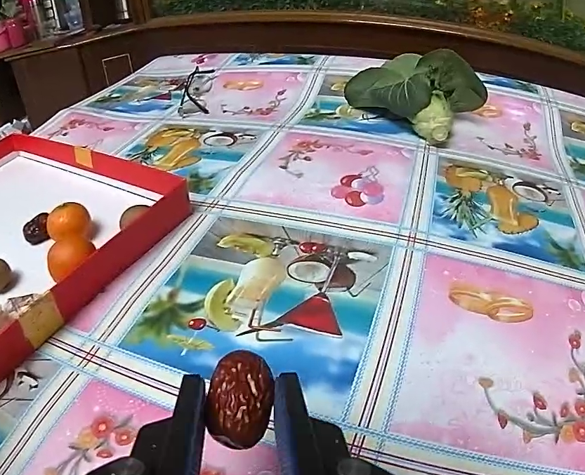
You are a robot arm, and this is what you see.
What's the camera's distance to the point at [235, 256]? In cm, please. A rough figure will do.
=> 26
How far is the greens near [417, 95] from me, looking through this camera? In cm, please. A rough figure will do.
=> 37
Who is nearer to the camera, the point at [270, 184] or the tablecloth near [487, 379]?
=> tablecloth near [487, 379]
Estimate depth: the point at [252, 362]. In cm, please. A rough figure will do.
=> 11
